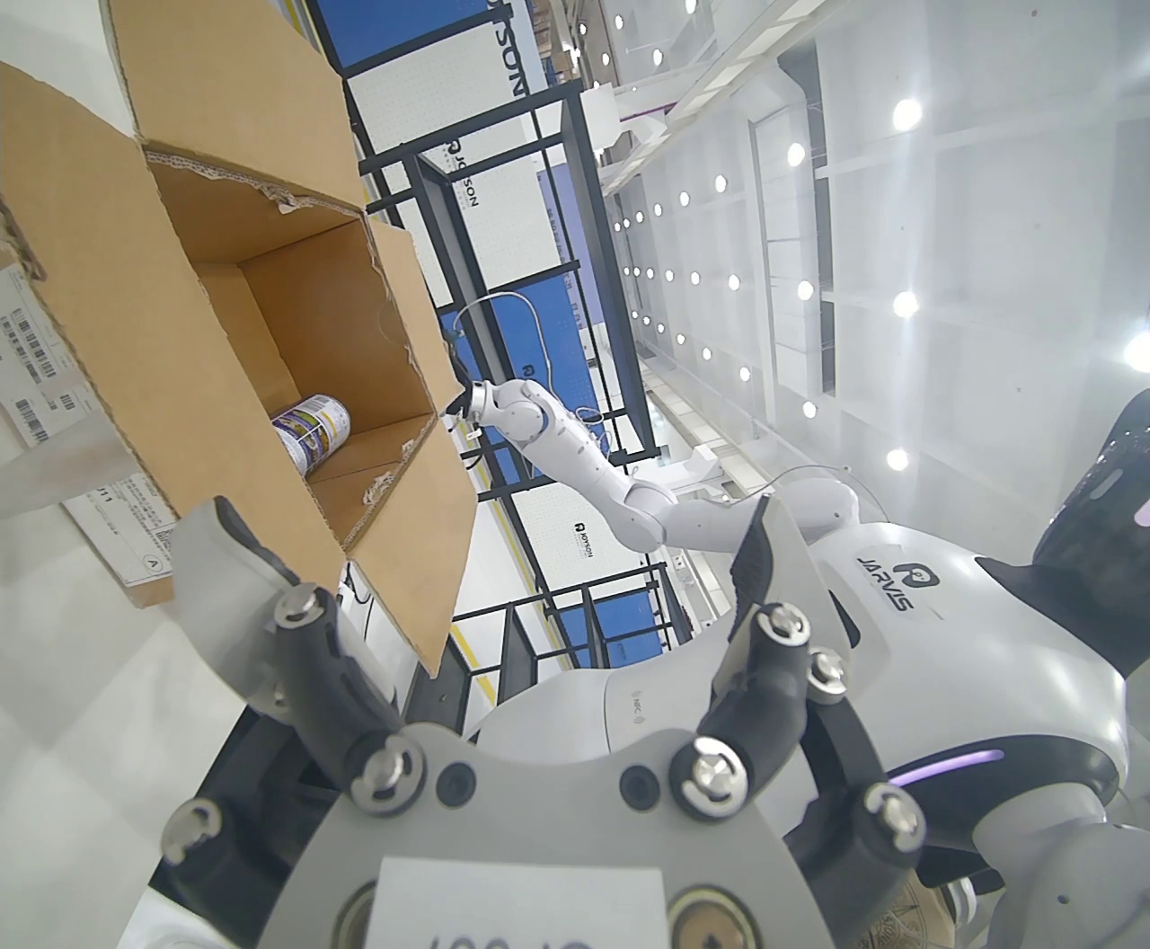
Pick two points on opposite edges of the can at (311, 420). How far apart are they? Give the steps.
True size ≈ 6.1 cm
Edges: (300, 401), (331, 455)
Size in the image = √((331 - 300)² + (455 - 401)²) = 62 px
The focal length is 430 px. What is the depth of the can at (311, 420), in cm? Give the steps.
Depth = focal length · true size / size in the image = 430 · 6.1 / 62 = 42.3 cm
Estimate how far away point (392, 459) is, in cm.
40.0
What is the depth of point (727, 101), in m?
4.575
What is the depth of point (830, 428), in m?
5.015
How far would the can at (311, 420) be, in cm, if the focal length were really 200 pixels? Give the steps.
Depth = focal length · true size / size in the image = 200 · 6.1 / 62 = 19.7 cm
